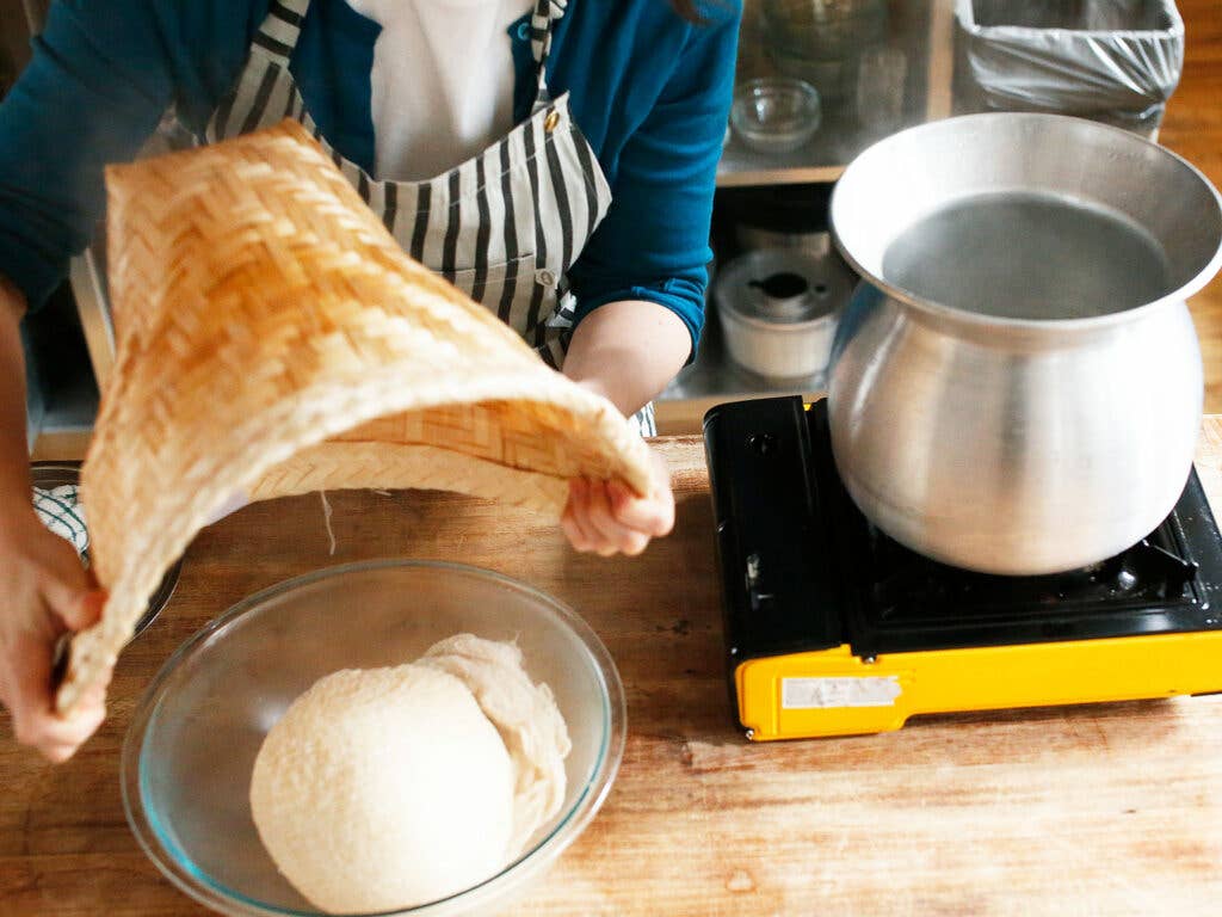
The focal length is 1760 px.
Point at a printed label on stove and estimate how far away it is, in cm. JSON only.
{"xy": [840, 693], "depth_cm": 111.3}
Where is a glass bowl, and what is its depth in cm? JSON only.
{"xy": [775, 114], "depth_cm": 192.7}
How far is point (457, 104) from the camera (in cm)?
129.3
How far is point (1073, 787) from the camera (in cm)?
110.7
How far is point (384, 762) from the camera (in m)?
1.052
